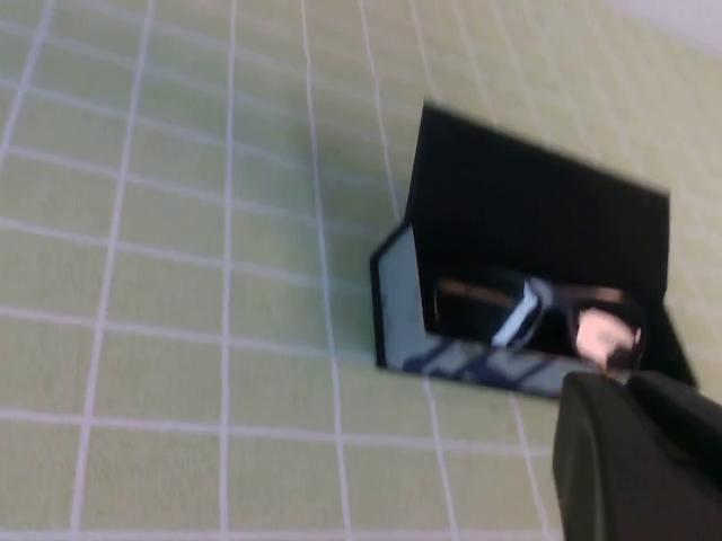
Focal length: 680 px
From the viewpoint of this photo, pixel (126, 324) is 26.7cm away.
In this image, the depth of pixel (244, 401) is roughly 26.9cm.
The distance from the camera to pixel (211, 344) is 27.9cm.
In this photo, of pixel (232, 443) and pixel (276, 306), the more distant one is pixel (276, 306).
